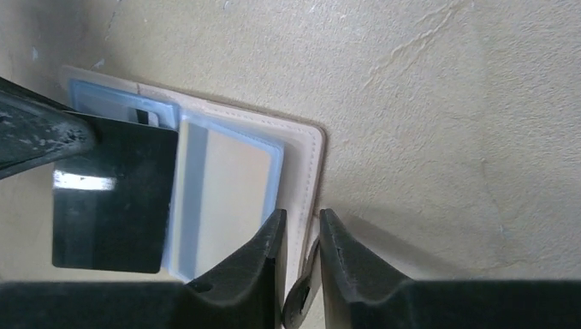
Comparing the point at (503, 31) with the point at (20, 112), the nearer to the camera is the point at (503, 31).
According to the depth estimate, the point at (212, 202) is 18.9 cm from the camera.
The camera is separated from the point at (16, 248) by 29.8 cm.
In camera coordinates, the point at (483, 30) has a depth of 12.0 cm.
